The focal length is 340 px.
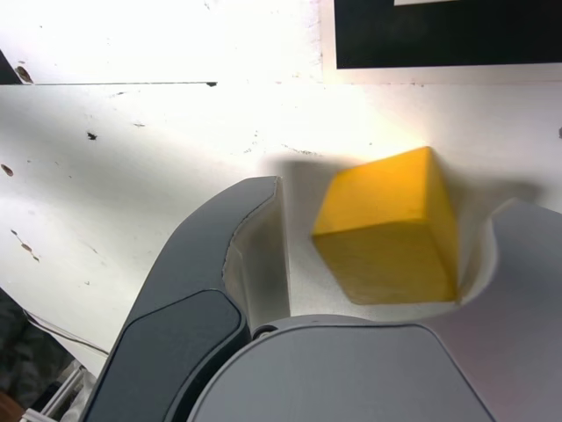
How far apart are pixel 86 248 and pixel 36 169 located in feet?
0.265

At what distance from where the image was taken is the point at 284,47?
0.396 ft

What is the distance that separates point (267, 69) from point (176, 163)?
7.7 cm

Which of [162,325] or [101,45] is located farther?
[101,45]

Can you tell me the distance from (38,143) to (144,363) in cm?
20.6

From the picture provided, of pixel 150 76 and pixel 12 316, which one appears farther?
pixel 12 316

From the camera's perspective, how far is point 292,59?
0.402ft

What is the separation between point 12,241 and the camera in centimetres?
33.5

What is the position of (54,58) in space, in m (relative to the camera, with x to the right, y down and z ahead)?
(-0.107, -0.073, 0.161)

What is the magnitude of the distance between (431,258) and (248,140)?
8.9 centimetres

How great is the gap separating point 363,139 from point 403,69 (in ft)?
0.097

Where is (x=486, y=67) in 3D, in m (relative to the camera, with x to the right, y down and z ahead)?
(0.063, -0.044, 0.103)

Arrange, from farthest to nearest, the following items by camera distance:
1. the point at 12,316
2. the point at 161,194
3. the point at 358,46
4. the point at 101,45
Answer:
1. the point at 12,316
2. the point at 161,194
3. the point at 101,45
4. the point at 358,46

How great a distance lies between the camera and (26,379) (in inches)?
35.38

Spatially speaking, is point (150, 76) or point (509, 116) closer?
point (509, 116)

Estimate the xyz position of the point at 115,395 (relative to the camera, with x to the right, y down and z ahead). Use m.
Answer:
(-0.028, 0.032, 0.059)

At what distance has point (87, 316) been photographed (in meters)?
0.409

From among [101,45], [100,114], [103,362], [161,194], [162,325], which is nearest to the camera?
[162,325]

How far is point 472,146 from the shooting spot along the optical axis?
4.73 inches

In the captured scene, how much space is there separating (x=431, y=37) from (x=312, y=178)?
71 mm

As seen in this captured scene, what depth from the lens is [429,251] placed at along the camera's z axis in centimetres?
10.6

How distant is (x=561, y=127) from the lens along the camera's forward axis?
0.107 m

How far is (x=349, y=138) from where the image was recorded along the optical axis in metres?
0.135
